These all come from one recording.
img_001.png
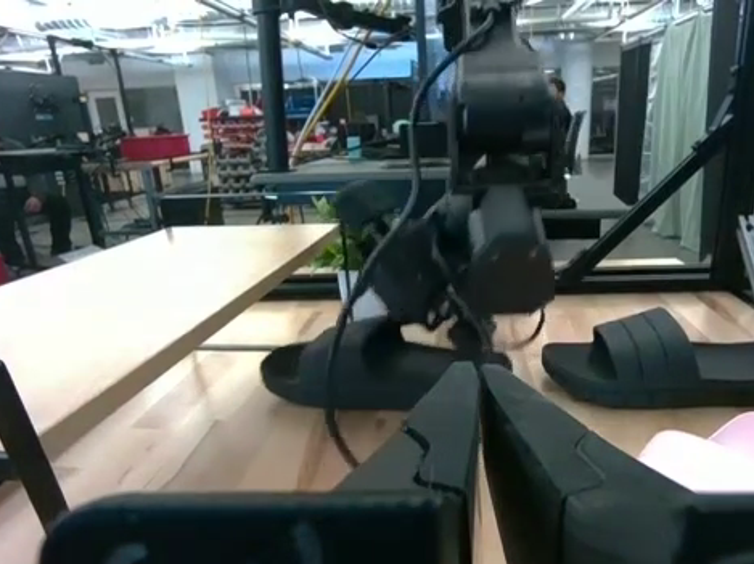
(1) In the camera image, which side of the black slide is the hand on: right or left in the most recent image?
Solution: left
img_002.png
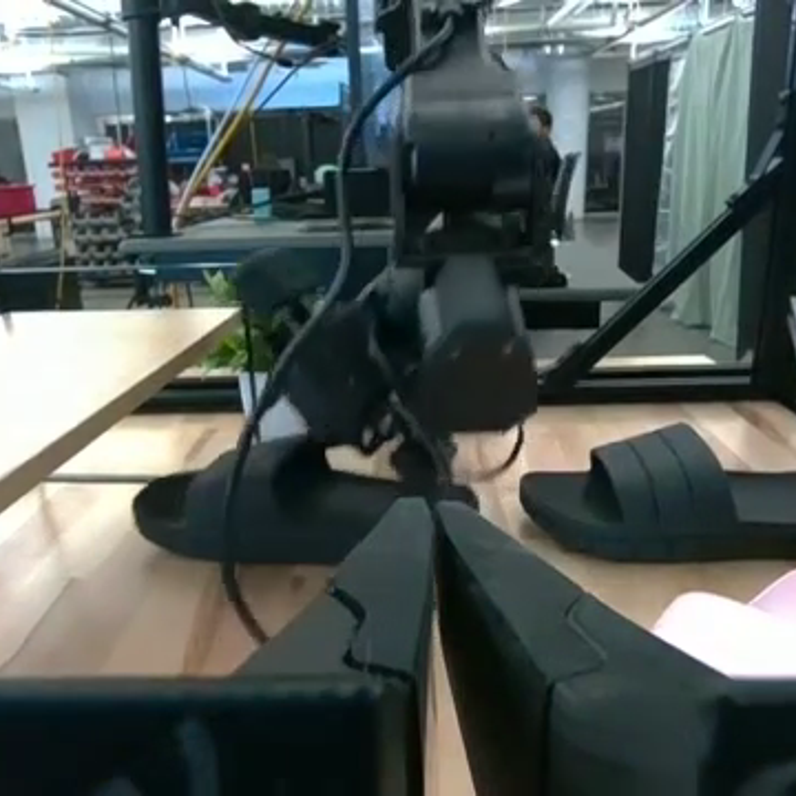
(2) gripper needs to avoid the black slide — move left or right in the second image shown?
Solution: left
